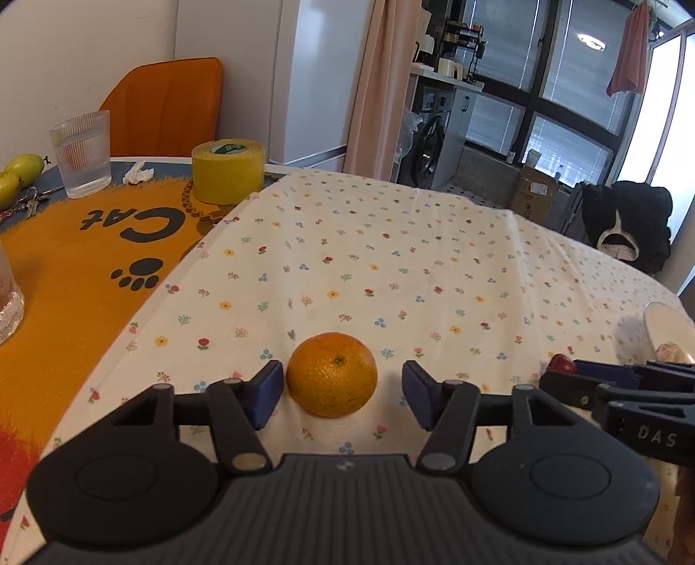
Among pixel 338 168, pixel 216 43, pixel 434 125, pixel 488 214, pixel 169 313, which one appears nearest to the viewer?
pixel 169 313

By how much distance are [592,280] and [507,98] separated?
254.7cm

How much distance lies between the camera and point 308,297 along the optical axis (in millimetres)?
218

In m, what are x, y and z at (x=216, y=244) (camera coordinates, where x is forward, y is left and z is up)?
(0.229, 0.097, 0.035)

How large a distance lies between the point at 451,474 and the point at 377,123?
113.4cm

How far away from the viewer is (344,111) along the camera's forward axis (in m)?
0.919

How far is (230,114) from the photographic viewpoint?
2.538 feet

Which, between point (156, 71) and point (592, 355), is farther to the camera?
point (156, 71)

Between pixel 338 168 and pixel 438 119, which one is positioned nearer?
pixel 338 168

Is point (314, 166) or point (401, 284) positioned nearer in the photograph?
point (401, 284)

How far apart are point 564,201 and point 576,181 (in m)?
0.314

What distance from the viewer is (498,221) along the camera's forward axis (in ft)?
1.133

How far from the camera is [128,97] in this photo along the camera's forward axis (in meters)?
0.693

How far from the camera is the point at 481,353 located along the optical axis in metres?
0.199

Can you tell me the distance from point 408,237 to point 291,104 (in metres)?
0.616

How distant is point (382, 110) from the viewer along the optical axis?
38.53 inches

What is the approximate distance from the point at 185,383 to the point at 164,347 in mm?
29

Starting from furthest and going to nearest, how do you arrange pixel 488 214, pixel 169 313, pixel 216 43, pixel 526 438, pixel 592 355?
pixel 216 43 > pixel 488 214 > pixel 592 355 > pixel 169 313 > pixel 526 438

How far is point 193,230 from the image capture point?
26.8 cm

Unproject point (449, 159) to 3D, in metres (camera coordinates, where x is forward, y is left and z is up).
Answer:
(2.192, -0.781, 0.977)

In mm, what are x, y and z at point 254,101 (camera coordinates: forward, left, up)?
(726, 238, 497)

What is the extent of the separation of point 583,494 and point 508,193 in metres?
2.778

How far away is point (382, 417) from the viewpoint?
15.7 centimetres
